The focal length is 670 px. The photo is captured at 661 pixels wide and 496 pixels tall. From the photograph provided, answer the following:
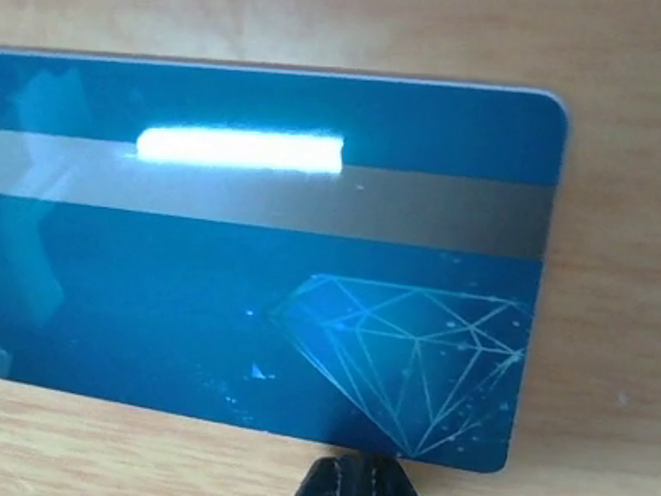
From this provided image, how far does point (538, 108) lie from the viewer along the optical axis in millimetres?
56

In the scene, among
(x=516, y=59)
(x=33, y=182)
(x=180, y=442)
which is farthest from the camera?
(x=180, y=442)

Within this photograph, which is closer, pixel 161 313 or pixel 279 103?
pixel 279 103

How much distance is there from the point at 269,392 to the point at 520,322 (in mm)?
35

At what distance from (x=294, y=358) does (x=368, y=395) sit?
0.034 ft

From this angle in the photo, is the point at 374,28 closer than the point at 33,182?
Yes

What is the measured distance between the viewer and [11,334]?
3.79 inches

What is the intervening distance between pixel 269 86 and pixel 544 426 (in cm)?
5.2

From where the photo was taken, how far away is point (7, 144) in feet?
0.241

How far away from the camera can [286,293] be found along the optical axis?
0.075m

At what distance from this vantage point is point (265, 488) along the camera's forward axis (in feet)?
0.349

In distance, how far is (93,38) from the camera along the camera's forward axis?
0.208ft

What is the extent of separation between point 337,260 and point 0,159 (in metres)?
0.039

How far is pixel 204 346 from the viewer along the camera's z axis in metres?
0.085

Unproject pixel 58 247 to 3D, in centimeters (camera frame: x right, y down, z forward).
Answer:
(-3.2, 0.0, 8.1)

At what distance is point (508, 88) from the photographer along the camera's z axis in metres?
0.056

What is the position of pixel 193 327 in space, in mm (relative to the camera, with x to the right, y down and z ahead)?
(-17, 10, 84)

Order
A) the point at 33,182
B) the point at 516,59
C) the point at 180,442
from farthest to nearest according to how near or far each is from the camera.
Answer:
the point at 180,442, the point at 33,182, the point at 516,59

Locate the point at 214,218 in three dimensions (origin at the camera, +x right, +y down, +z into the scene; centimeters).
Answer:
(-1.2, -0.3, 7.2)

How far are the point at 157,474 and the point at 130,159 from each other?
2.51 inches

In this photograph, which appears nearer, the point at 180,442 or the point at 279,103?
the point at 279,103

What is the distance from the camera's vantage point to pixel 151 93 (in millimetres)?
65

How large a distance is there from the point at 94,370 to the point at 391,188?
5.6 centimetres
